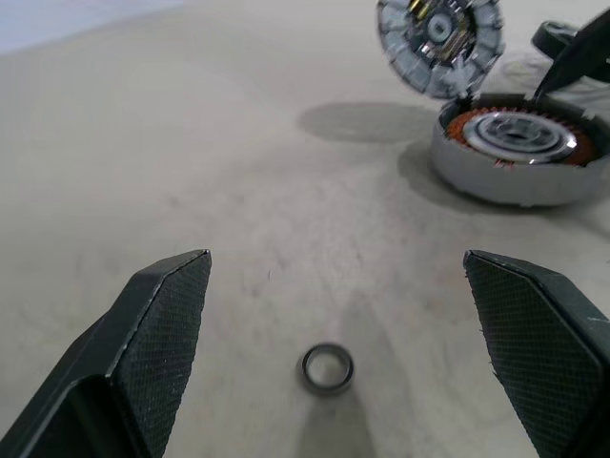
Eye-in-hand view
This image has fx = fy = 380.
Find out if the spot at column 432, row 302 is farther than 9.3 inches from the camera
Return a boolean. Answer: false
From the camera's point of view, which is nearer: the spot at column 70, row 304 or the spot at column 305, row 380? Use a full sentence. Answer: In this photo, of the spot at column 70, row 304 and the spot at column 305, row 380, the one closer to the camera is the spot at column 305, row 380.
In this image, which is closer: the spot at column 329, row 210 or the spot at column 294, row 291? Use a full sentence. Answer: The nearer to the camera, of the spot at column 329, row 210 and the spot at column 294, row 291, is the spot at column 294, row 291.
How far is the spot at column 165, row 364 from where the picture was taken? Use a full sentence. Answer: The estimated depth of the spot at column 165, row 364 from the camera is 2.9 inches.
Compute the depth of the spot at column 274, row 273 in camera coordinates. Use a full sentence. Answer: The camera is separated from the spot at column 274, row 273 by 7.1 inches.
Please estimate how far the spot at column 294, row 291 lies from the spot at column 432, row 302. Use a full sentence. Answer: The estimated distance from the spot at column 432, row 302 to the spot at column 294, row 291 is 2.4 inches.
